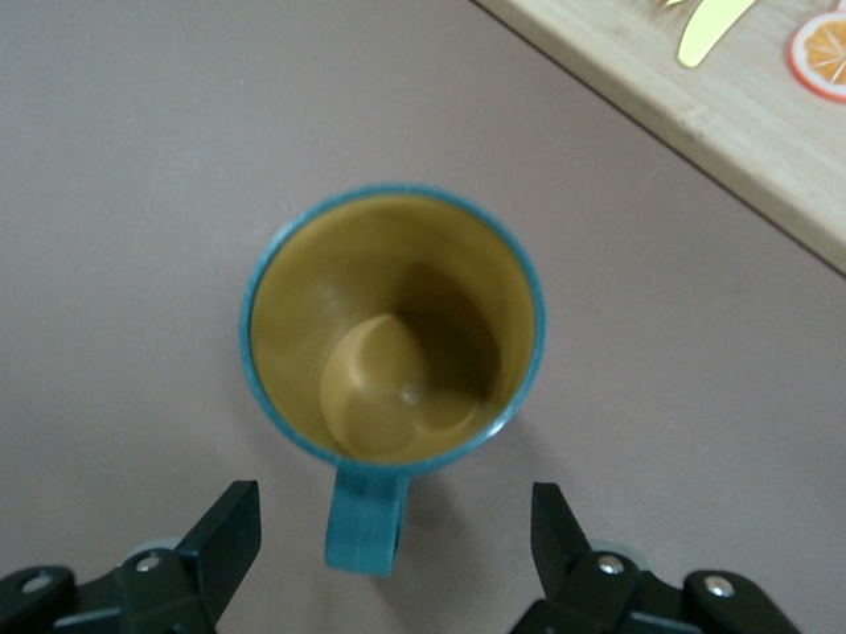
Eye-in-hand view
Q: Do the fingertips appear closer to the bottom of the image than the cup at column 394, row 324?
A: Yes
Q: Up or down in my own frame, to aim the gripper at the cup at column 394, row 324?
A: Up
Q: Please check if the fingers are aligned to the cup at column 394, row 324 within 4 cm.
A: No
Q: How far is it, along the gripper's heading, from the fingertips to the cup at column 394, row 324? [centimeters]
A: ~6.4 cm
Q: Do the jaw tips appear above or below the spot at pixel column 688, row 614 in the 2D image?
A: Above
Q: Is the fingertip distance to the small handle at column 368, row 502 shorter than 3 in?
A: Yes
